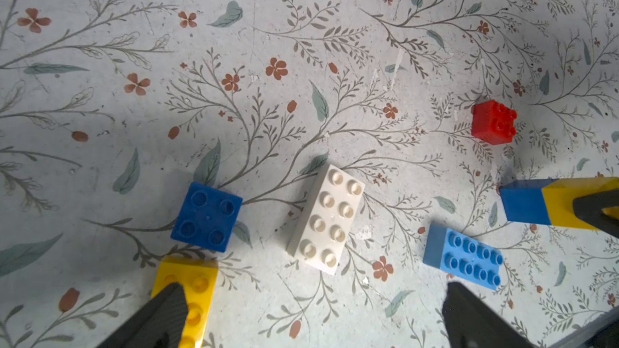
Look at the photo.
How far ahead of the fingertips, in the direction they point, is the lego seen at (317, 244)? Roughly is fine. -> Approximately 3 in.
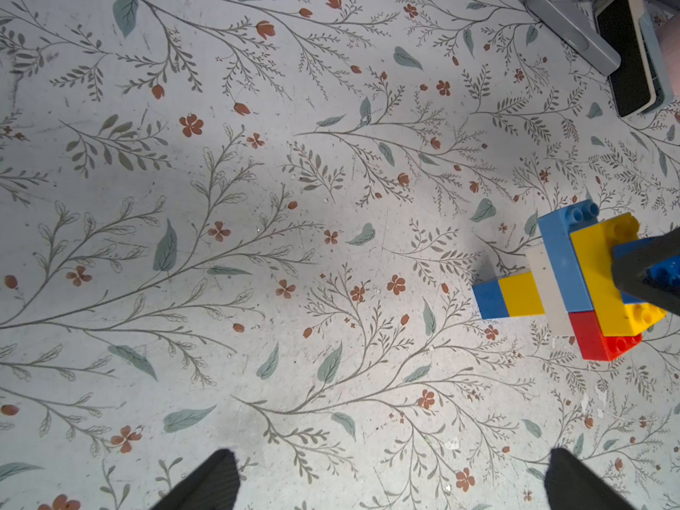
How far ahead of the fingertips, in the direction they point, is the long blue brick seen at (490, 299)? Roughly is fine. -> Approximately 7 in.
